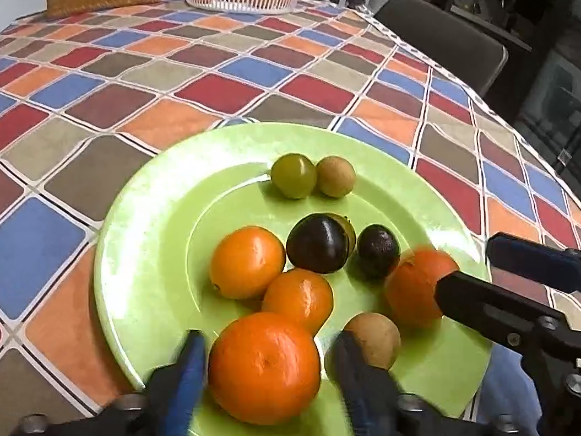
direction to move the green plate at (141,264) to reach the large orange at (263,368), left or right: right
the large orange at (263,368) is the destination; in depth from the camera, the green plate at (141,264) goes closer
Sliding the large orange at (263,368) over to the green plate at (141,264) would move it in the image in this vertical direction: up.
